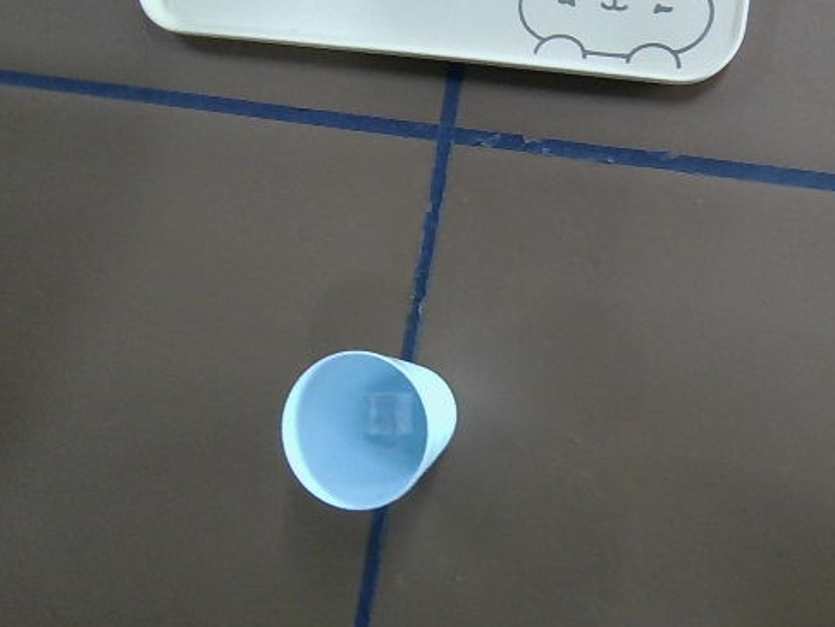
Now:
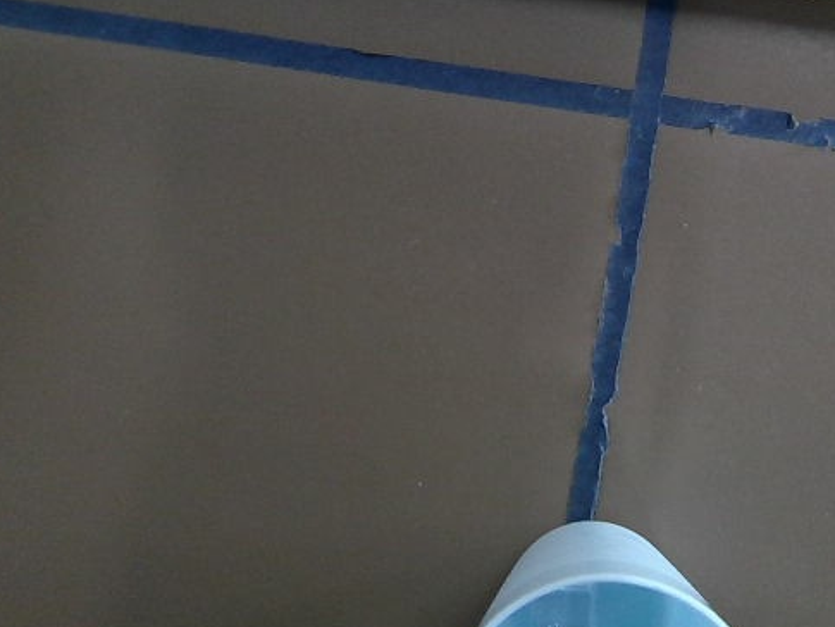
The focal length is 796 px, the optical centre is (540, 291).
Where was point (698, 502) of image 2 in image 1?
[469, 355]
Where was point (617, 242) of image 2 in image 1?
[428, 210]
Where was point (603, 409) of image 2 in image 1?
[419, 303]
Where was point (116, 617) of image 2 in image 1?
[164, 415]
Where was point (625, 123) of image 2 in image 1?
[434, 143]
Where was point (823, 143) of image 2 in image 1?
[542, 152]
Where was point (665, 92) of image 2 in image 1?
[456, 125]
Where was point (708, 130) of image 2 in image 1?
[479, 146]
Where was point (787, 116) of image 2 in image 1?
[521, 137]
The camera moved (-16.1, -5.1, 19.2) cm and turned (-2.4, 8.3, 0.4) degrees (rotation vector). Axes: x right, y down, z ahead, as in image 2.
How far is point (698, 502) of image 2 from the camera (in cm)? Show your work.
Same point in image 1: (469, 355)
Lens distortion: small
Corrected for the turn = (469, 355) rotated by (2.4, -8.3, -0.4) degrees = (351, 324)
Disparity in x = 351 - 698 = -347 px
Pixels from centre = 351 - 540 = -189 px
Depth = (focal length * move right - pixels from centre * move ahead) / disparity = (796 * (-16.1) - (-189) * 19.2) / (-347) = (-12815.6 - (-3628.8)) / (-347) = -9186.8 / (-347) = 26.5 cm
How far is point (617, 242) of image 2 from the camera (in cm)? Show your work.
Same point in image 1: (428, 210)
Lens distortion: small
Corrected for the turn = (428, 210) rotated by (2.4, -8.3, -0.4) degrees = (305, 174)
Disparity in x = 305 - 617 = -312 px
Pixels from centre = 305 - 540 = -235 px
Depth = (focal length * move right - pixels from centre * move ahead) / disparity = (796 * (-16.1) - (-235) * 19.2) / (-312) = (-12815.6 - (-4512)) / (-312) = -8303.6 / (-312) = 26.6 cm
